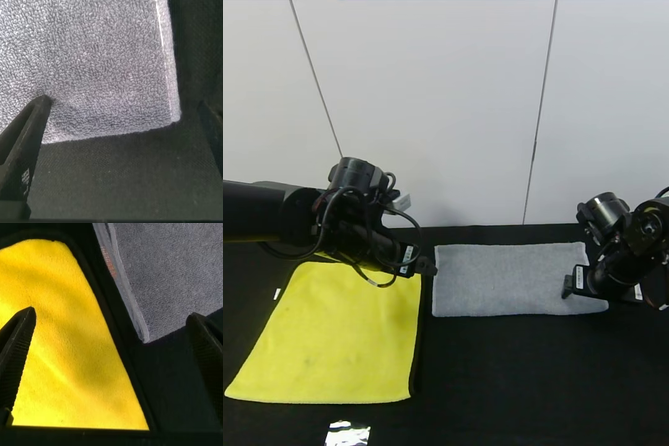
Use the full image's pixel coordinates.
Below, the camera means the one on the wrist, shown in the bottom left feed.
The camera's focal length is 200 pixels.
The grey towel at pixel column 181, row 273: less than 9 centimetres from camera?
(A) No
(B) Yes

A

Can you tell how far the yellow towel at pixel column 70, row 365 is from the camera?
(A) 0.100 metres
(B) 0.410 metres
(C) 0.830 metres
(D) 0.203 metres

D

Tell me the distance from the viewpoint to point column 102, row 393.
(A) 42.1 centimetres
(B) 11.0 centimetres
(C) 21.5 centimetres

C

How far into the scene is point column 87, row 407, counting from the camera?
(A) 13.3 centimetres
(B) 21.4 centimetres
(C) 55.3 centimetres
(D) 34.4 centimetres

B

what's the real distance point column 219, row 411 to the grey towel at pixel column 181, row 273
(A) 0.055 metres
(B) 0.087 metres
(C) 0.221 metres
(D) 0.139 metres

D

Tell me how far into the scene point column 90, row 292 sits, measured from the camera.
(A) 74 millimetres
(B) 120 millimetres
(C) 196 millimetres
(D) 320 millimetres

C

